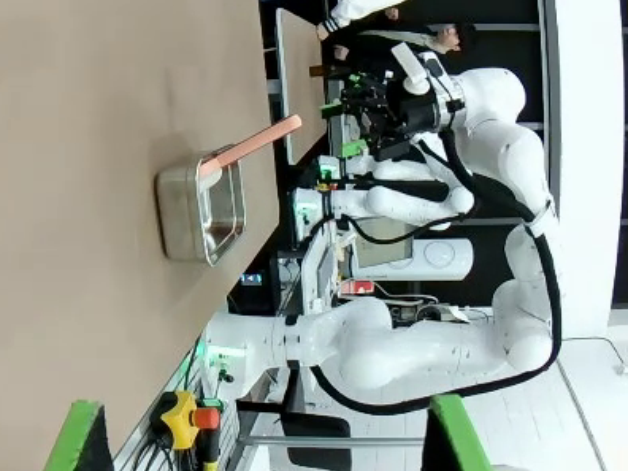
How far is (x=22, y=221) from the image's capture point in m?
0.39

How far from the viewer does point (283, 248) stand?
2254mm

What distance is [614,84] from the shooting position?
3813mm

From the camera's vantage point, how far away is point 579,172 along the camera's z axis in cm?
402.9

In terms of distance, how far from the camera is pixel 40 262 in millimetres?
406

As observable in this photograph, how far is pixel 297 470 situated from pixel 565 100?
10.315ft

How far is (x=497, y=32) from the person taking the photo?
13.720ft

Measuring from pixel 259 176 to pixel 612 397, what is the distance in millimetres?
3394

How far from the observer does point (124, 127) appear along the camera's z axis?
55.8cm

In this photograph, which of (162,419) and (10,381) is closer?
(10,381)

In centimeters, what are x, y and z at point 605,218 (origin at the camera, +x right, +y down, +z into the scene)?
(225.3, -14.6, 408.0)

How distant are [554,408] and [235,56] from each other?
10.937ft

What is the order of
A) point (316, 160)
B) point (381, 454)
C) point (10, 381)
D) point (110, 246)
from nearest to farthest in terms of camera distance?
point (10, 381)
point (110, 246)
point (316, 160)
point (381, 454)

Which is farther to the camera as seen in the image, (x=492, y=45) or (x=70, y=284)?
(x=492, y=45)

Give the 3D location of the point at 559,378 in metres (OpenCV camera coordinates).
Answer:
(1.758, 0.992, 3.776)

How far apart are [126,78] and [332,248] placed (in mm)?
2364

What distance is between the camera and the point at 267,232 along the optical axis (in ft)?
3.83

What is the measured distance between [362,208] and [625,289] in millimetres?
3168

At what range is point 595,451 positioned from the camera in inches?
116.89

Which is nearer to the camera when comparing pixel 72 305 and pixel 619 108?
pixel 72 305

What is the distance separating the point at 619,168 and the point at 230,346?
3831mm

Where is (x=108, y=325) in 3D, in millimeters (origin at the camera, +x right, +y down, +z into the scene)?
(-190, 84, 507)

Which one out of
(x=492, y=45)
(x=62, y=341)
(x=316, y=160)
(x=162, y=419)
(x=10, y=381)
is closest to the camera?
(x=10, y=381)
